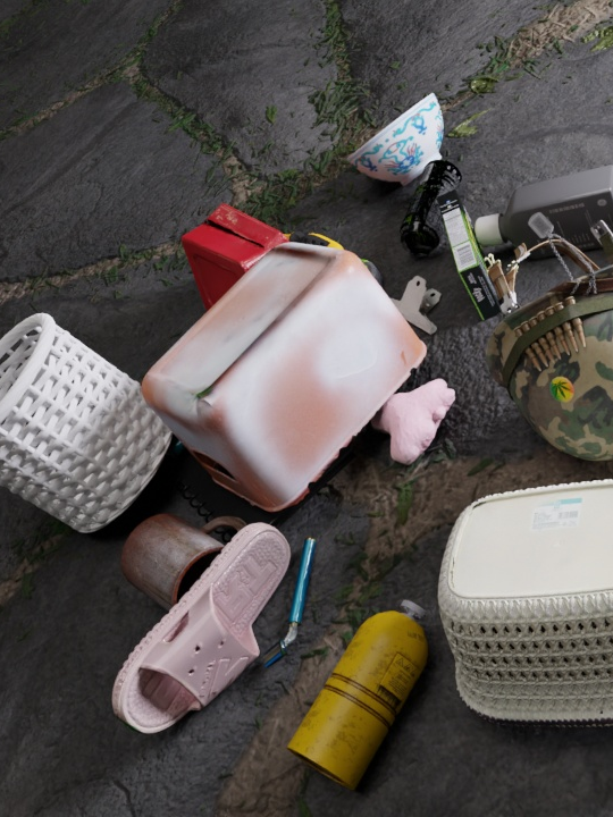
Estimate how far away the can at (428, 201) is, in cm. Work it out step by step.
Edge pixels: (452, 162), (412, 255)
Physical span ≈ 13.0 cm
Span in the image = √((452 − 412)² + (255 − 162)²) = 101 px
Focal length ≈ 1040 px
Distance from the camera = focal length × physical span ÷ span in the image = 1040 × 13.0 ÷ 101 = 133.9 cm
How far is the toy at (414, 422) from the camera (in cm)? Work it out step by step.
Edge pixels: (443, 379), (391, 457)
Physical span ≈ 10.1 cm
Span in the image = √((443 − 391)² + (457 − 379)²) = 94 px
Distance from the camera = focal length × physical span ÷ span in the image = 1040 × 10.1 ÷ 94 = 111.7 cm
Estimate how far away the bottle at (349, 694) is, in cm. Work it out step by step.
Edge pixels: (418, 606), (319, 771)
Physical span ≈ 17.2 cm
Span in the image = √((418 − 319)² + (771 − 606)²) = 192 px
Distance from the camera = focal length × physical span ÷ span in the image = 1040 × 17.2 ÷ 192 = 93.2 cm
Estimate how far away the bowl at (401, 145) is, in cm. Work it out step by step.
Edge pixels: (351, 163), (437, 97)
Physical span ≈ 14.6 cm
Span in the image = √((437 − 351)² + (163 − 97)²) = 108 px
Distance from the camera = focal length × physical span ÷ span in the image = 1040 × 14.6 ÷ 108 = 140.6 cm
